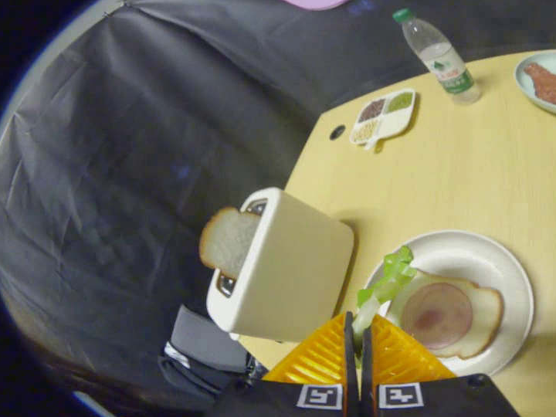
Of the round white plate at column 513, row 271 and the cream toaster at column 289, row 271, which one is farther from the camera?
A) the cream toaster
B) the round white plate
A
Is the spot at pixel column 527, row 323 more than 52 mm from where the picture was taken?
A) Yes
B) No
A
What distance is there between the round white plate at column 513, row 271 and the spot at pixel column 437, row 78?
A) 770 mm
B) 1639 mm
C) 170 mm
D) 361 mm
D
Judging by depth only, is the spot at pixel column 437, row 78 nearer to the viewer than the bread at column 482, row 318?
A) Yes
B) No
B
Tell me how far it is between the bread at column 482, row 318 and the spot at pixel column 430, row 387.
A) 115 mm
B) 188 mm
B
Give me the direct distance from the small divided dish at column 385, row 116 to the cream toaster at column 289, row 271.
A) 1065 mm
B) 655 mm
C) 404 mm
C
